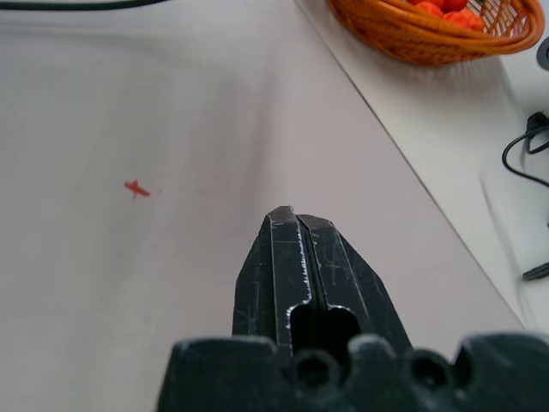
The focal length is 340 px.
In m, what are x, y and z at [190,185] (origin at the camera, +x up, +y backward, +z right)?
(0.012, -0.213, -0.052)

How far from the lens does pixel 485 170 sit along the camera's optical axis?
1.047 ft

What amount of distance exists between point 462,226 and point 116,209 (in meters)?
0.255

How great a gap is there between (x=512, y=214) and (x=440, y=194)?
76 millimetres

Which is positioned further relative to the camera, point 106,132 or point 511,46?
point 511,46

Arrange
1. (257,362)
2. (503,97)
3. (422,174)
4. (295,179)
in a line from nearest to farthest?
(257,362), (295,179), (422,174), (503,97)

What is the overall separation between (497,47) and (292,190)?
234 mm

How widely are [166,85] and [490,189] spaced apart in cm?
28.9

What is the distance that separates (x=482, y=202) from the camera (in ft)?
0.969

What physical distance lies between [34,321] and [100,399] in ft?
0.152

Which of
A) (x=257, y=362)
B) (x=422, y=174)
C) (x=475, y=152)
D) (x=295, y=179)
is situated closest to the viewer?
(x=257, y=362)

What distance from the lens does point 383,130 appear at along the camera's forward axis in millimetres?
300

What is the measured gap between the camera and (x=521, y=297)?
25.7cm

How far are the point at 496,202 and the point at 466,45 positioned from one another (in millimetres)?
139

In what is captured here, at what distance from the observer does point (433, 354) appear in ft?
0.164

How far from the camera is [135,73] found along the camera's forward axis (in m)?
0.243

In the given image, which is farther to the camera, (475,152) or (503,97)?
(503,97)

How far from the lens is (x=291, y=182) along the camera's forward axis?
0.241 m

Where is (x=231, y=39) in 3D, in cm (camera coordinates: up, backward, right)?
(14.4, -29.5, -3.6)

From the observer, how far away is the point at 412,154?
0.296 m

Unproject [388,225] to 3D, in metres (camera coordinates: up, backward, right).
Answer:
(-0.015, -0.251, 0.085)

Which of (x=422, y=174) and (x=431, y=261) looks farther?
(x=422, y=174)

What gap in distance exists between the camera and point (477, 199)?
0.295m
